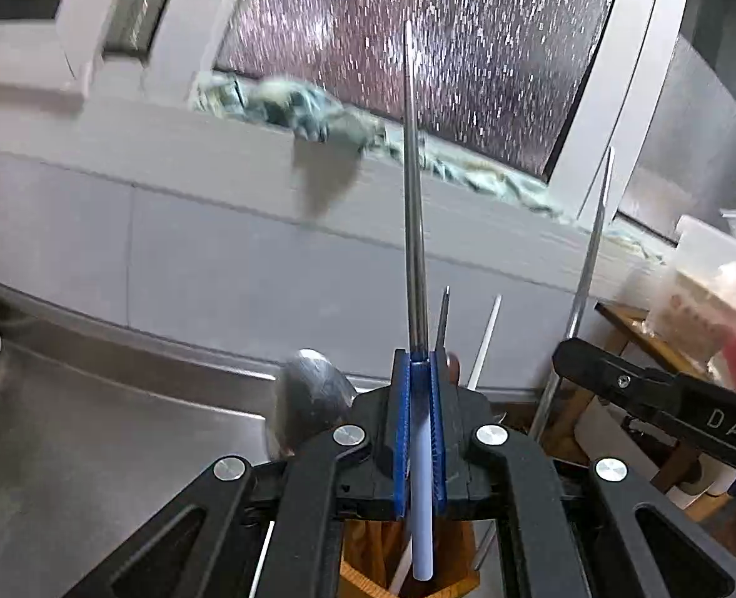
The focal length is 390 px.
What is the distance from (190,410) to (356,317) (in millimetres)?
180

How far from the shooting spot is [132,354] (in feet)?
0.982

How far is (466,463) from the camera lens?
0.243 feet

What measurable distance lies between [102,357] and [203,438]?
121 millimetres

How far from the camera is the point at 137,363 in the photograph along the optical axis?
304 millimetres

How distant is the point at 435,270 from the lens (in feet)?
1.064

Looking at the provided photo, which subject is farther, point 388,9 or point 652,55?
point 652,55

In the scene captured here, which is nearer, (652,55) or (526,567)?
(526,567)

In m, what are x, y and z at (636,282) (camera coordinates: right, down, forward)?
(0.319, -0.013, 0.380)

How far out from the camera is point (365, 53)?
0.875 feet

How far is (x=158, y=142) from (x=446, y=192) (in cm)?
22.8

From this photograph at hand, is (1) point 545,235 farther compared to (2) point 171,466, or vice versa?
(1) point 545,235

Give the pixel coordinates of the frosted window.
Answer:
[421, 18]

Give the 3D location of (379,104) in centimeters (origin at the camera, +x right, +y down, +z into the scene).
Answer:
(0.6, -16.0, 28.9)

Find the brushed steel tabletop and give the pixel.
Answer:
(76, 455)

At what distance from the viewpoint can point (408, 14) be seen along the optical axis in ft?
0.830

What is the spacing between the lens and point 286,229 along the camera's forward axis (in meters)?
0.286

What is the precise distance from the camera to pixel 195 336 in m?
0.321

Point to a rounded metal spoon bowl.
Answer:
(310,398)

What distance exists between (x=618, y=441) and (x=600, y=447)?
0.030 m
